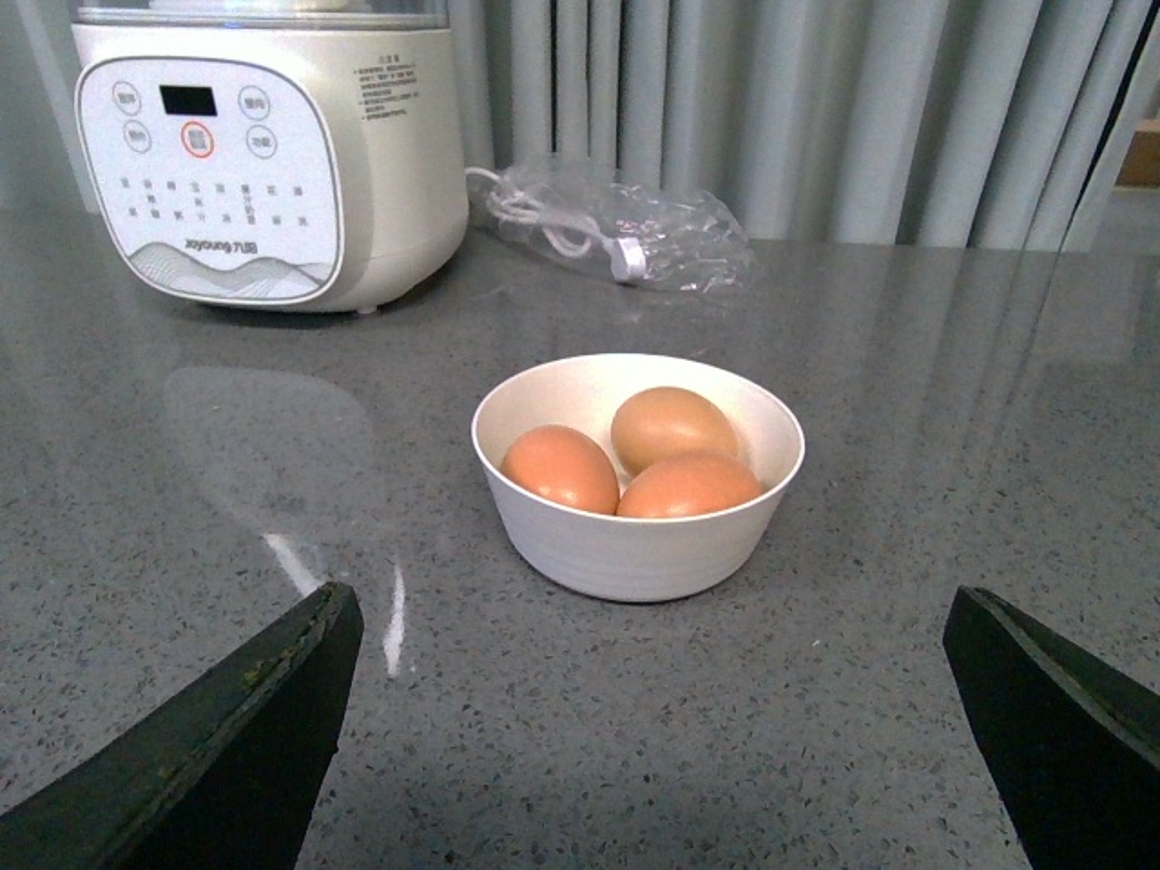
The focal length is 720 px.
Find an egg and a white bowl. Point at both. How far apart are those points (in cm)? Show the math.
Egg: at (553, 461), depth ~ 25.0 cm
White bowl: at (606, 557), depth ~ 22.8 cm
Gap in the image plane ~ 3.5 cm
Depth gap = 25.0 - 22.8 = 2.2 cm
Distance = sqrt(gap in the image plane**2 + depth gap**2) = sqrt(3.5**2 + 2.2**2) = 4.1 cm
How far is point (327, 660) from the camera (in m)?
0.089
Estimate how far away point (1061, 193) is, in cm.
62.3
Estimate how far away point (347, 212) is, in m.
0.398
